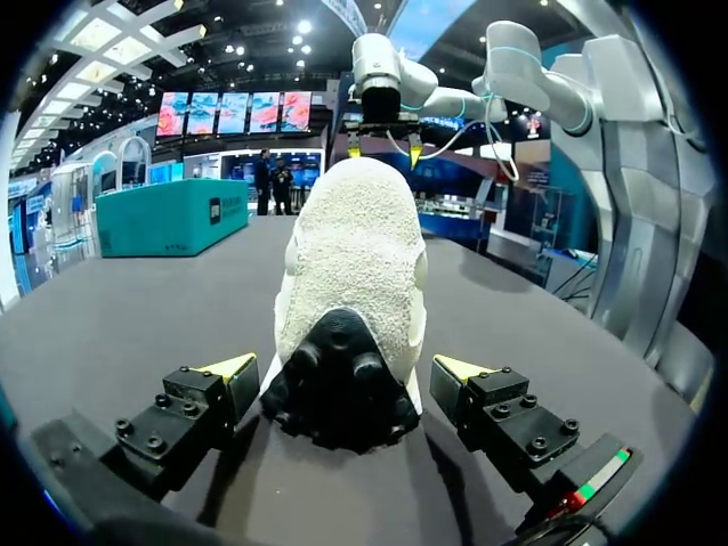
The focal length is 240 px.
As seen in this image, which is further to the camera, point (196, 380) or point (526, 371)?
point (526, 371)

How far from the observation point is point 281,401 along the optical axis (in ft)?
0.331

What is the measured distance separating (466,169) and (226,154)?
5.629 m

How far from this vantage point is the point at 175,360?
0.129 m

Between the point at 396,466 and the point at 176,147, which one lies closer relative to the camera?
the point at 396,466

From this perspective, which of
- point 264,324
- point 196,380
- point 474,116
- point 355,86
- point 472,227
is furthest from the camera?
point 472,227

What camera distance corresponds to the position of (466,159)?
254.8 cm

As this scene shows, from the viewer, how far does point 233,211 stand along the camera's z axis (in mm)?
542

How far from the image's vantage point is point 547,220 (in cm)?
179.6

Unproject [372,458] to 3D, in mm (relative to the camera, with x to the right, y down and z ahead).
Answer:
(5, 90, 92)

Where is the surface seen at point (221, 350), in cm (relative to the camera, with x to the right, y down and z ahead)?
(-10.7, 5.9, 15.4)

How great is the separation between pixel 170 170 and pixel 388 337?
22.129 ft

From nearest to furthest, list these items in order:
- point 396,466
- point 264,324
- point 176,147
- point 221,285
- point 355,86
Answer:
point 396,466, point 264,324, point 221,285, point 355,86, point 176,147

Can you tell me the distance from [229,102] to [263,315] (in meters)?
6.677

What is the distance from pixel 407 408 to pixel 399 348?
0.139 ft

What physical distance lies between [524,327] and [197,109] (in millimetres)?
7001

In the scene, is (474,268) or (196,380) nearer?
(196,380)

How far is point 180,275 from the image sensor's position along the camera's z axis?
276 millimetres

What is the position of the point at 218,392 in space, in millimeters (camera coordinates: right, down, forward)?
(-47, 39, 61)

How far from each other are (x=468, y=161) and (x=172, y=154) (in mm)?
6570

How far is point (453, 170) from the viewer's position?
2.584 metres

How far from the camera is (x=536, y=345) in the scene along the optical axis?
0.186 m

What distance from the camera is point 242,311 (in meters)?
0.212
